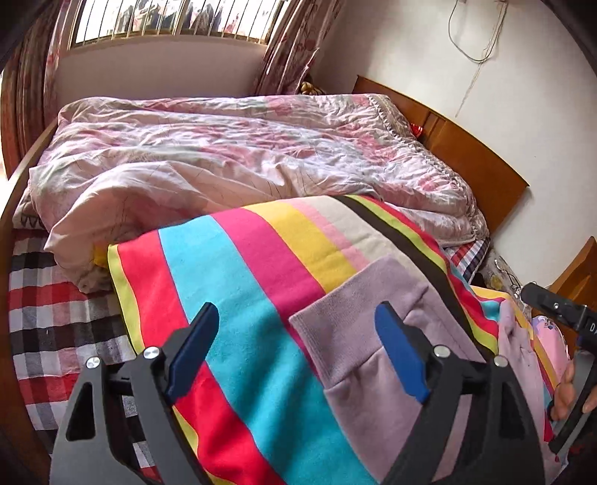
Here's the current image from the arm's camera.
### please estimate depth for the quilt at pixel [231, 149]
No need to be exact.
53 centimeters.

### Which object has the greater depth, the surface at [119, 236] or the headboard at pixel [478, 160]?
The headboard at pixel [478, 160].

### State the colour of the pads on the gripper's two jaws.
The pads on the gripper's jaws are blue.

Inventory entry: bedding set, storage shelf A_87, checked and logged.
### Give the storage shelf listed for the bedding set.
A_87

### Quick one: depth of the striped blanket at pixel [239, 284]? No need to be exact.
18 centimeters.

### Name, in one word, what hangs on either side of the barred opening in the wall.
Curtains

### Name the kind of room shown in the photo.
A bedroom

